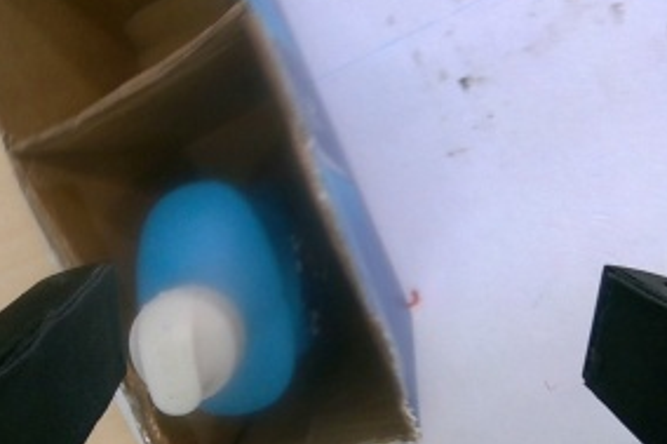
1. If a grasp were aimed at the exact centre of this view, on which side of the gripper would the bottle located at (219, 334) be, right or left?
Left
2. If a crop mistakenly cut the white cap located at (189, 330) out of the photo, which half was removed, left or right?
Left
